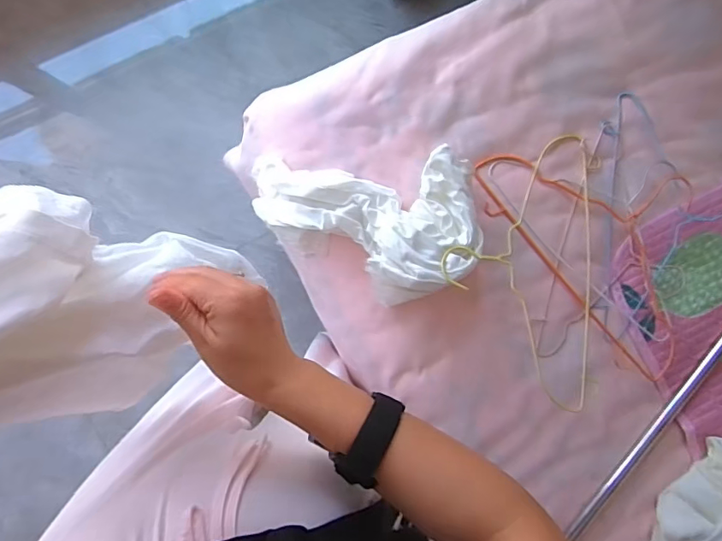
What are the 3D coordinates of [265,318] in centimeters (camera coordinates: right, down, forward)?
(-6.6, 3.4, 35.9)

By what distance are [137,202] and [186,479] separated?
953 millimetres

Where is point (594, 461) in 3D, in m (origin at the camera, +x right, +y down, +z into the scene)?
(0.372, 0.304, 0.774)

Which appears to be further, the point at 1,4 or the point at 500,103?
the point at 1,4

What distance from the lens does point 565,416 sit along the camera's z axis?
0.760 meters

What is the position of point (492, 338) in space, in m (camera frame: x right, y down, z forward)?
(0.207, 0.106, 0.775)

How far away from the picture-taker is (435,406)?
0.771m

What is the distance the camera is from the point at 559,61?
0.736 meters

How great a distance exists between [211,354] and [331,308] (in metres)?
0.450

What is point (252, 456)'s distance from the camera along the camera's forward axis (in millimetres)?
416

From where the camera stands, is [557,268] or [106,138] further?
[106,138]

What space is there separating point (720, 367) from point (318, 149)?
0.715 metres

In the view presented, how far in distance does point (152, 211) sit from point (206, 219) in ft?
0.407

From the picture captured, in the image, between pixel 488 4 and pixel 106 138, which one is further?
pixel 106 138

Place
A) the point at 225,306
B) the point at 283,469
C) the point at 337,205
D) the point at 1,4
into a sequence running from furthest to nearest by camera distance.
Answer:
the point at 1,4
the point at 337,205
the point at 283,469
the point at 225,306

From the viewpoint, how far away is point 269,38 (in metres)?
1.201

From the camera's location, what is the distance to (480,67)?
73.8 cm

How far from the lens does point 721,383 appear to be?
2.490 ft

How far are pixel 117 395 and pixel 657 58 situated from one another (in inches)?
33.21

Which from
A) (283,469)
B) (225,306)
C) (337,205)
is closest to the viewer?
(225,306)

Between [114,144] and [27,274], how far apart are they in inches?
41.88

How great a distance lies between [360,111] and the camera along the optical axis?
741mm

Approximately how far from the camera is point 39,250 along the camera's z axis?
11.85 inches
